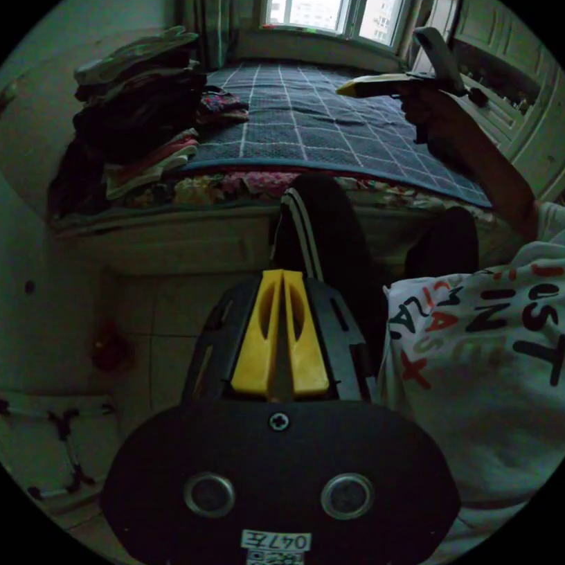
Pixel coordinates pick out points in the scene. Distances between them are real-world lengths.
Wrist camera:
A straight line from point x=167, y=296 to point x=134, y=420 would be 74.4 cm long.
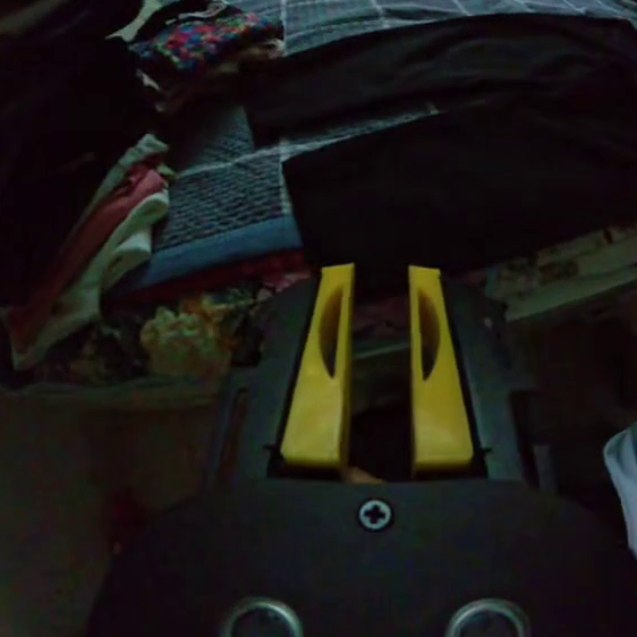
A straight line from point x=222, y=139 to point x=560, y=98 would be 55.4 cm long.
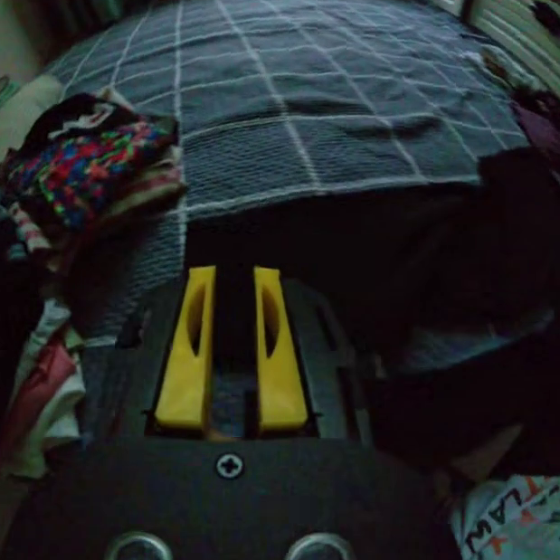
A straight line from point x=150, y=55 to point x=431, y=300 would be 100.4 cm long.
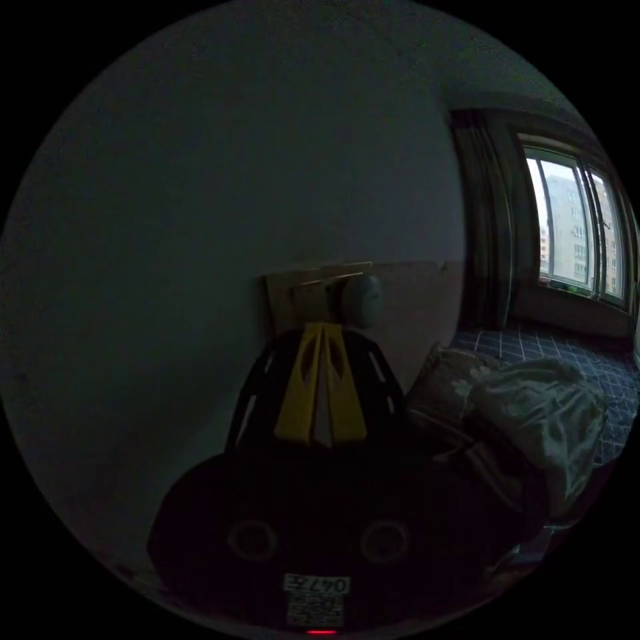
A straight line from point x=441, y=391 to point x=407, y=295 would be 38.9 cm long.
